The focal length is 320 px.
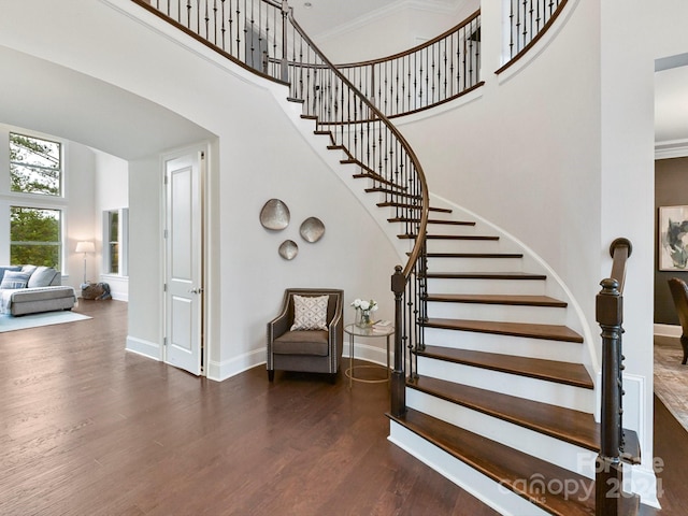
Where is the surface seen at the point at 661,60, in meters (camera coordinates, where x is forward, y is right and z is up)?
(1.71, 1.68, 1.04)

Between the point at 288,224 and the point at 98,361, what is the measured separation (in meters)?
2.77

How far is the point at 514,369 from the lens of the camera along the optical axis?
6.75 feet

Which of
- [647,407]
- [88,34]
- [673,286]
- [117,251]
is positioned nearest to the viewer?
[647,407]

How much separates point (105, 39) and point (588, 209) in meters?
3.58

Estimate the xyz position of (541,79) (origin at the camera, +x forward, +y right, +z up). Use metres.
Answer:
(2.98, 1.82, 1.65)

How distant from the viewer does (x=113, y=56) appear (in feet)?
7.92

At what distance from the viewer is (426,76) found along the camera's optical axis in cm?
559

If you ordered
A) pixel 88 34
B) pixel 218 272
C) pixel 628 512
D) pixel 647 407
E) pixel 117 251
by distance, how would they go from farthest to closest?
pixel 117 251 → pixel 218 272 → pixel 88 34 → pixel 647 407 → pixel 628 512

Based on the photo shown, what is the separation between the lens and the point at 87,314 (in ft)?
21.6

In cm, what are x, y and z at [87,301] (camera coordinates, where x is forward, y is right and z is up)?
(817, -649, -110)

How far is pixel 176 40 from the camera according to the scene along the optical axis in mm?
2814

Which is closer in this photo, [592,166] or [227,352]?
[592,166]

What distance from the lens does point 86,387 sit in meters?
3.08

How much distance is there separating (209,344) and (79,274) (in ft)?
25.2

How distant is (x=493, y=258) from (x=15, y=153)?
34.0 ft

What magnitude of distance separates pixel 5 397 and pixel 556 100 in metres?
5.40

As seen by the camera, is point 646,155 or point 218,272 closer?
point 646,155

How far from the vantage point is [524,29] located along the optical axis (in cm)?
355

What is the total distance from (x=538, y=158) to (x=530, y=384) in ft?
7.09

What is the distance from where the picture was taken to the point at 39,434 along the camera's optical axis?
7.54 ft

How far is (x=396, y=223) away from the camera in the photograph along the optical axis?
366 cm

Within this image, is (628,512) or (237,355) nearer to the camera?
(628,512)
